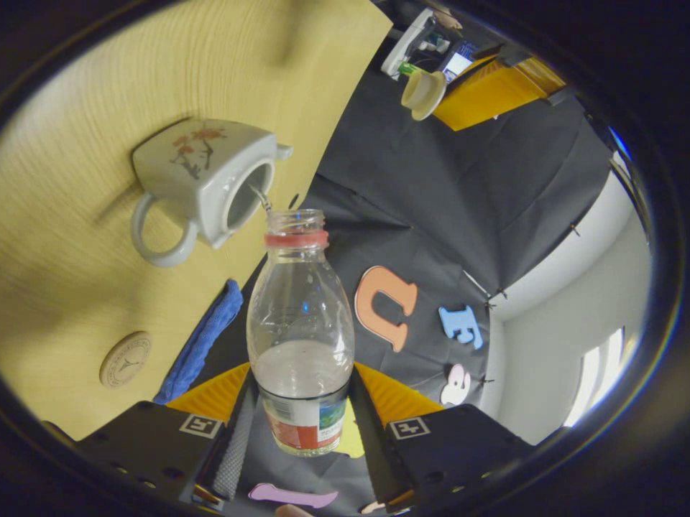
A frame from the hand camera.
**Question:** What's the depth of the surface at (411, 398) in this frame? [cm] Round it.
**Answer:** About 9 cm

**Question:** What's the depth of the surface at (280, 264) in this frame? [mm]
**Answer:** About 101 mm

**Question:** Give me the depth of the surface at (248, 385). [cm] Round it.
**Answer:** About 9 cm

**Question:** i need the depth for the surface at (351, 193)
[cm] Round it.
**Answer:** About 117 cm

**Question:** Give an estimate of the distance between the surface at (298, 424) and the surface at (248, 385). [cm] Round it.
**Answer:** About 4 cm

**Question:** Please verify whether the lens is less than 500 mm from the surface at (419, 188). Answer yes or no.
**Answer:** No

